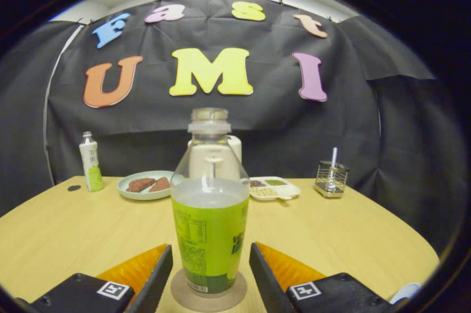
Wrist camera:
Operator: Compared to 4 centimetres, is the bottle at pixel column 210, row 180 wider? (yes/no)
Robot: yes
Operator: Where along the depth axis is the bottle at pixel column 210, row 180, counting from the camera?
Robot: 11.6 centimetres
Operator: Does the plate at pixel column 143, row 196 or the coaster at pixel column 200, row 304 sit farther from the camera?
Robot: the plate
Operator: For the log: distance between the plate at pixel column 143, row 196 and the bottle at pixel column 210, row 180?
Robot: 34.3 centimetres
